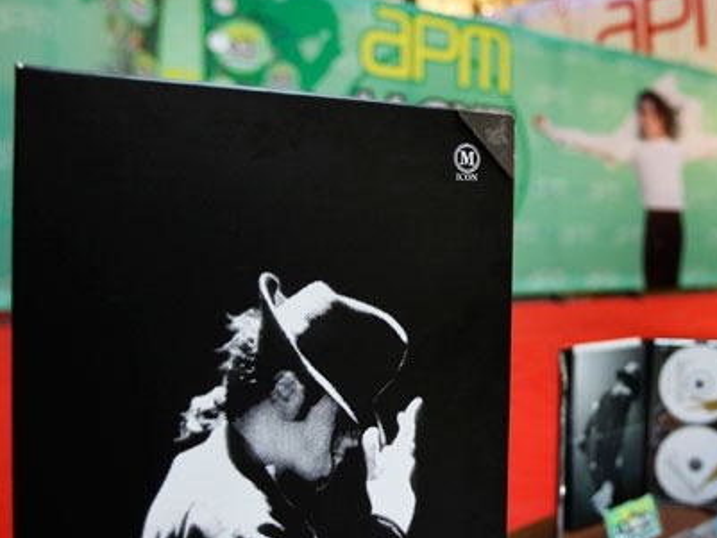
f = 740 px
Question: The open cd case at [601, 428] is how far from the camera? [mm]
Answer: 980 mm

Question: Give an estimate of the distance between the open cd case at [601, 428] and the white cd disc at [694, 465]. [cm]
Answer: 18.2 cm

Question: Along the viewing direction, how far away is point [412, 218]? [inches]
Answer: 24.8 in

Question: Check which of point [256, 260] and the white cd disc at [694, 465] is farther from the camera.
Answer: the white cd disc at [694, 465]

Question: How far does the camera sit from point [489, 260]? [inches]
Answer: 25.8 in

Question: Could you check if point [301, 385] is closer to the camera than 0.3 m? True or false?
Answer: false

